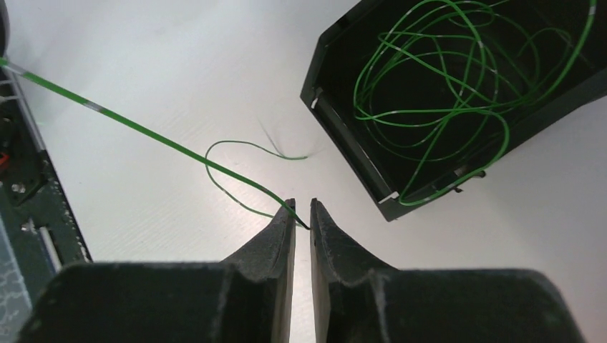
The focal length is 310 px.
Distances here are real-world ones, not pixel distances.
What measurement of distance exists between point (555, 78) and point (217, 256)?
0.314m

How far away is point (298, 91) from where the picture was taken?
28.0 cm

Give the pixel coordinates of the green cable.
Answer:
[143,128]

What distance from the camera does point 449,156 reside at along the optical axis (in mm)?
229

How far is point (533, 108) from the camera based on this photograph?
159 millimetres

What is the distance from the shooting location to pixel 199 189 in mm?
316

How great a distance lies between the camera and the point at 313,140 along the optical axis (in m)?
0.275

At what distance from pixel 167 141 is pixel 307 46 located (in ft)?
0.576

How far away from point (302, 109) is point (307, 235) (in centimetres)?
11.3

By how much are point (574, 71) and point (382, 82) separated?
0.407 ft

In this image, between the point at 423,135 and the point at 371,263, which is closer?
the point at 371,263

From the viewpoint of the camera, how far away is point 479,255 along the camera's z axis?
228 millimetres

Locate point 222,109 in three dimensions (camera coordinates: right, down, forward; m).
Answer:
(-0.084, -0.062, 0.309)

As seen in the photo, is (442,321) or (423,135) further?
(423,135)

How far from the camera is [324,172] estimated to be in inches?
10.66

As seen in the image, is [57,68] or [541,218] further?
[57,68]

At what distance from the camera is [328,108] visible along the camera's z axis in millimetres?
225

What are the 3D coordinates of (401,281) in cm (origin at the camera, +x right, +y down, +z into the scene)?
(1.0, 1.2, 3.3)
